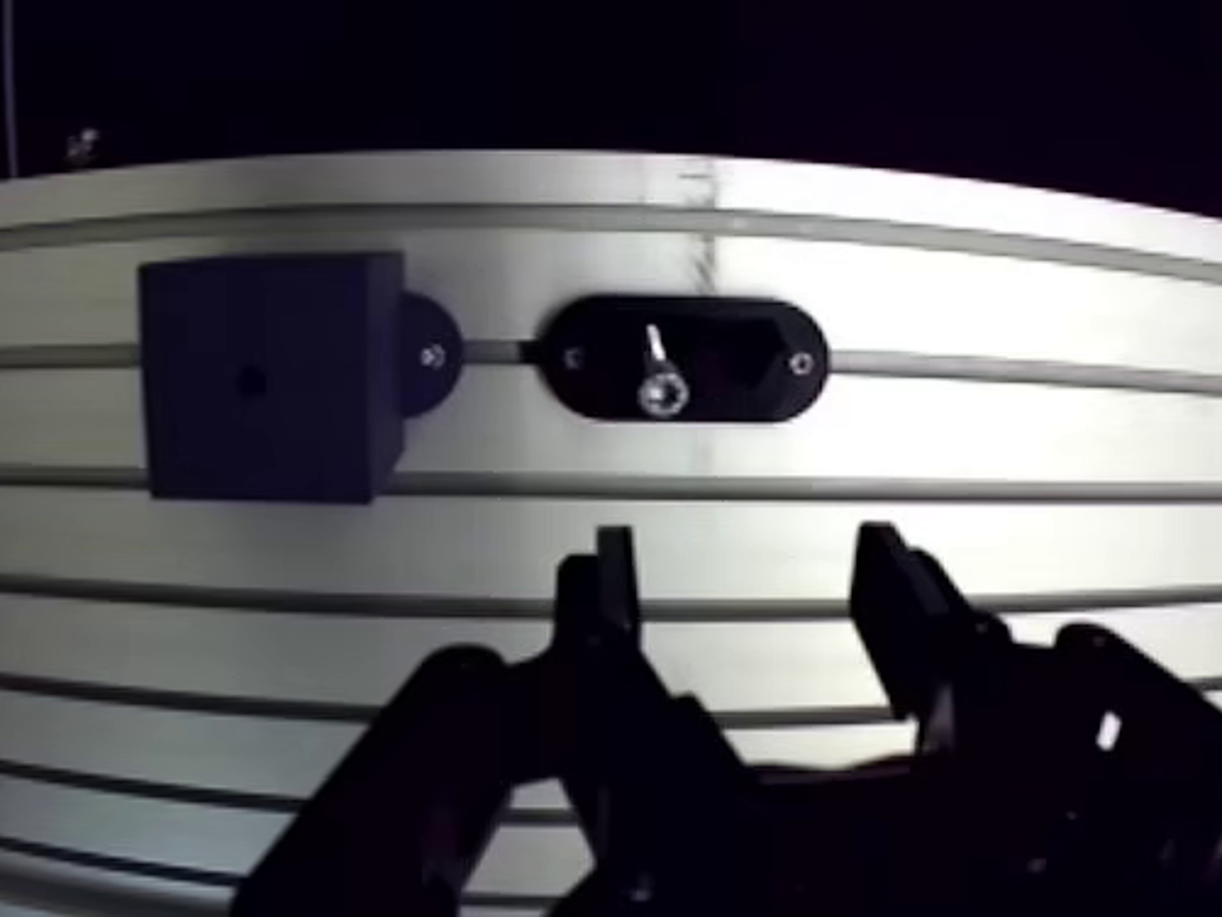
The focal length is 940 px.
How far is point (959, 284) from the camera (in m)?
0.336
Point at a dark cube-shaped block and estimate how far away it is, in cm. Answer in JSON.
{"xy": [269, 371], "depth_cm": 26.8}
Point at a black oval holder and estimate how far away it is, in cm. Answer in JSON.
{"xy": [774, 357], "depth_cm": 32.6}
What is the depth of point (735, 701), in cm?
37.6
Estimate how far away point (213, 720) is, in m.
0.375
